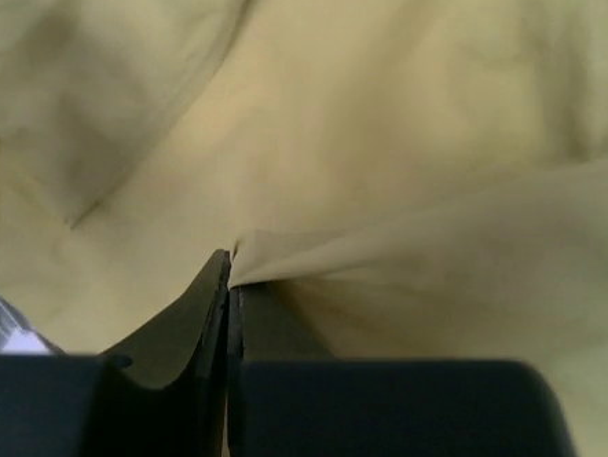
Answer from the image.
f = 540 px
camera range to the point at (107,185) (inches): 12.4
camera range to the point at (586,181) (inches): 8.7
camera range to the point at (537,132) (inches): 9.2
camera range to the point at (279,214) (inches): 11.2
camera range to the point at (189,134) (inches): 11.8
camera range to the point at (260,92) (inches): 11.1
distance between the point at (586,181) and the point at (260,92) (inches): 6.2
the point at (156,94) depth value (inches): 12.0
